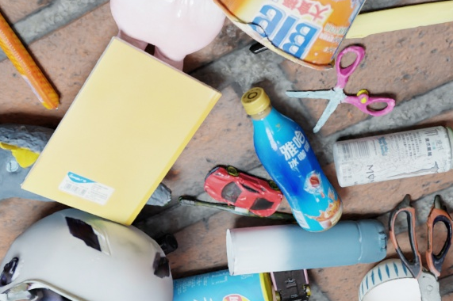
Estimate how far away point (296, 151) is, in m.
0.87
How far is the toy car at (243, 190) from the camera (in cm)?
95.7
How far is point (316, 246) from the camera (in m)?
0.95
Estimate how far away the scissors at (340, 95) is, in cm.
86.7
